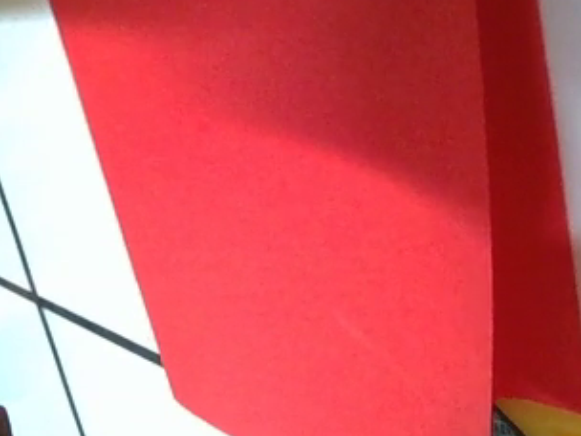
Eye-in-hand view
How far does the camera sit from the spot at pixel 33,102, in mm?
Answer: roughly 172 mm
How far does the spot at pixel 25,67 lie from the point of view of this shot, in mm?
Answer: roughly 167 mm
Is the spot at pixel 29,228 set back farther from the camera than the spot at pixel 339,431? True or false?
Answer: true
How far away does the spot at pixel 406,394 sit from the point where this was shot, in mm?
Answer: roughly 123 mm
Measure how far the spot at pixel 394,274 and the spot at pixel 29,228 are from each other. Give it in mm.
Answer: roughly 125 mm
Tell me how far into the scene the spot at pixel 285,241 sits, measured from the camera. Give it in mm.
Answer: roughly 126 mm
